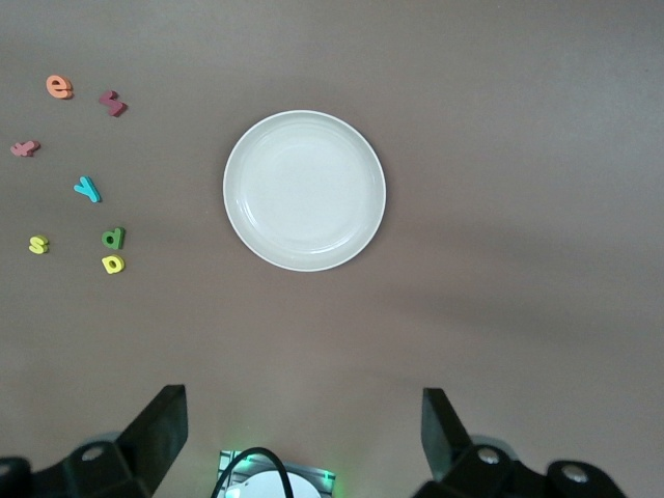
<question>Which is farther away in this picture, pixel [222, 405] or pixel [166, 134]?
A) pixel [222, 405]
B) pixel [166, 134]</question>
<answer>A</answer>
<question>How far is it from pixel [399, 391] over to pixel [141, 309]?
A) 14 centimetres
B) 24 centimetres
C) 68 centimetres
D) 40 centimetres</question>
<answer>D</answer>
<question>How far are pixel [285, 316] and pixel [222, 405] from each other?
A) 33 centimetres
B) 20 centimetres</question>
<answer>B</answer>
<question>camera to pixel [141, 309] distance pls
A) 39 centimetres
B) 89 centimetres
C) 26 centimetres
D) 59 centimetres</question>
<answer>D</answer>
